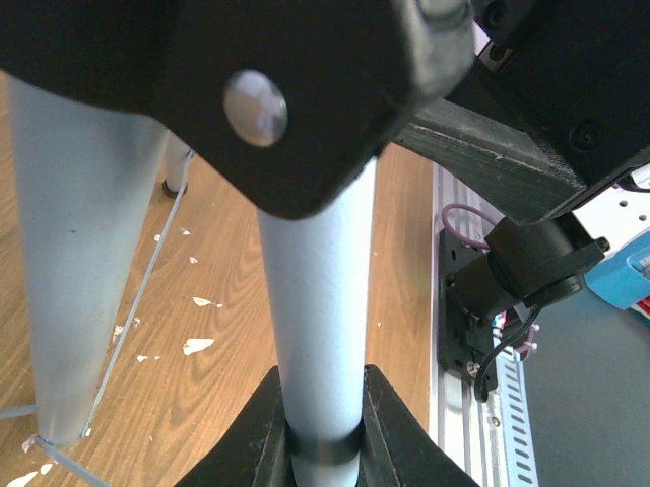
In this photo, of the surface at (619, 381) and the surface at (126, 14), the more distant one is the surface at (619, 381).
From the camera's viewpoint, the farther of the surface at (558, 419) and the surface at (546, 178) is the surface at (558, 419).
Straight-line distance, the surface at (619, 381) to the surface at (631, 43): 60.0 cm.
The range from the camera to the surface at (190, 241) is 32.2 cm.
